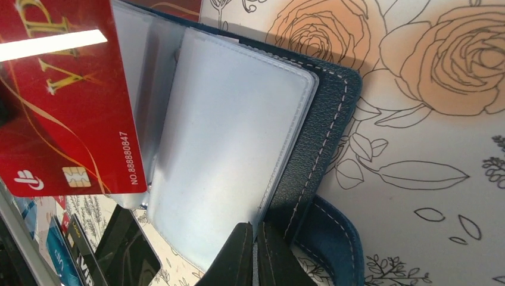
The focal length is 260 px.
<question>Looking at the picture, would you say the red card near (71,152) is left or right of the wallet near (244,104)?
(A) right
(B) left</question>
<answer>(B) left</answer>
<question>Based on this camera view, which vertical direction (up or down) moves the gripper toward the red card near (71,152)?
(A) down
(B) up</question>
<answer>(B) up</answer>
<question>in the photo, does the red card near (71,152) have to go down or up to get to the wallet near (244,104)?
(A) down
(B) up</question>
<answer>(B) up</answer>
